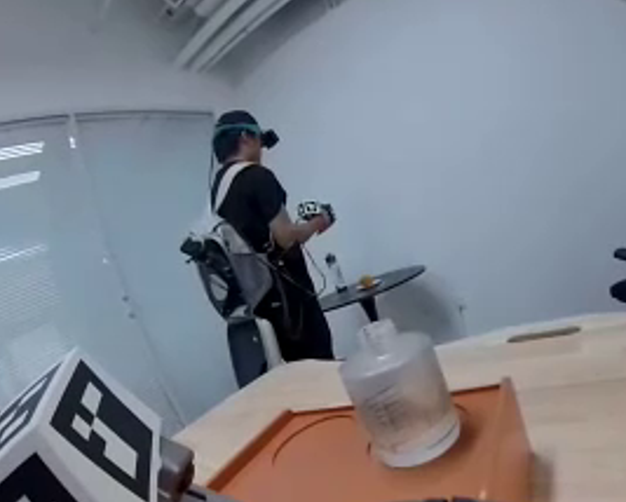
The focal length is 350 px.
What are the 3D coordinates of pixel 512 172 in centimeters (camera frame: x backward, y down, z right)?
(-177.1, -48.2, 106.3)

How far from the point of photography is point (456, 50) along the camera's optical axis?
1859 mm

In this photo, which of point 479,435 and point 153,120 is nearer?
point 479,435

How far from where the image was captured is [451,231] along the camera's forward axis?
2.07 meters

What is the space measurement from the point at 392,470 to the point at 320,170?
2498 mm

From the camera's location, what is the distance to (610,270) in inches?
58.22

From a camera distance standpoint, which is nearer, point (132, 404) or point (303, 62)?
point (132, 404)

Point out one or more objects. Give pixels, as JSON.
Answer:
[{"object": "person", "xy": [249, 198]}]

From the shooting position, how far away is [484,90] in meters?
1.80

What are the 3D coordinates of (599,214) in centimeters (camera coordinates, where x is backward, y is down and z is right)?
(-148.6, -26.5, 146.7)

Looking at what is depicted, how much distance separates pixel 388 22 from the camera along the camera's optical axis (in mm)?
2100

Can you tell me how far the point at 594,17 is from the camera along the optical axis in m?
1.34

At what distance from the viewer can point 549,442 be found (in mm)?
231

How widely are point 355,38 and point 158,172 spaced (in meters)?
1.52

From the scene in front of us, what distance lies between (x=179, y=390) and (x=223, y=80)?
90.73 inches

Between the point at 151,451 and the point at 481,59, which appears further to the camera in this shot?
the point at 481,59

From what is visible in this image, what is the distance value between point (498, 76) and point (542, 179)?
63.2 cm

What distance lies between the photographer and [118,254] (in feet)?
7.24
